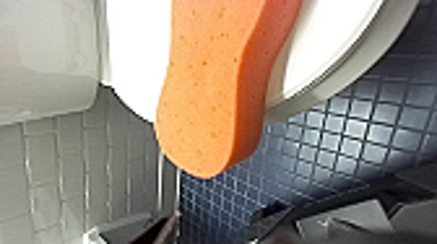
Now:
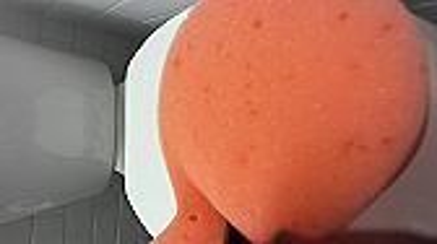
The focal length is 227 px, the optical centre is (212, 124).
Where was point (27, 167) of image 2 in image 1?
[12, 61]
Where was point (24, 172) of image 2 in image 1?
[10, 67]
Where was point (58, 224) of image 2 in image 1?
[50, 144]
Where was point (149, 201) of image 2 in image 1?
[137, 89]
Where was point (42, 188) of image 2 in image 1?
[31, 87]
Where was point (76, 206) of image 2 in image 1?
[65, 128]
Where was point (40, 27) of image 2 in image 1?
out of view
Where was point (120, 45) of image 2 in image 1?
out of view
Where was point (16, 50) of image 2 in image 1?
out of view
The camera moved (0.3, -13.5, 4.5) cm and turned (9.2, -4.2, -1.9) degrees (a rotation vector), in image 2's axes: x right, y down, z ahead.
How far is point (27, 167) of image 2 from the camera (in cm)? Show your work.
Match in image 1: (12, 61)
Lens distortion: small
With the camera's turn undone = (12, 61) rotated by (-9.2, 4.2, 1.9) degrees = (47, 96)
Disparity in y = 96 - 167 = -71 px
Pixels from centre = 96 - 124 = -28 px
Depth = (focal length · move down - pixels from centre · move ahead) / disparity = (227 · (-13.5) - (-28) · 4.5) / (-71) = (-3064.5 - (-126)) / (-71) = -2938.5 / (-71) = 41.4 cm
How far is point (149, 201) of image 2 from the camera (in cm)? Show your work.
Match in image 1: (137, 89)
Lens distortion: small
With the camera's turn undone = (137, 89) rotated by (-9.2, 4.2, 1.9) degrees = (156, 124)
Disparity in y = 124 - 201 = -77 px
Pixels from centre = 124 - 124 = 0 px
Depth = (focal length · move down - pixels from centre · move ahead) / disparity = (227 · (-13.5) - 0 · 4.5) / (-77) = (-3064.5 - 0) / (-77) = -3064.5 / (-77) = 39.8 cm
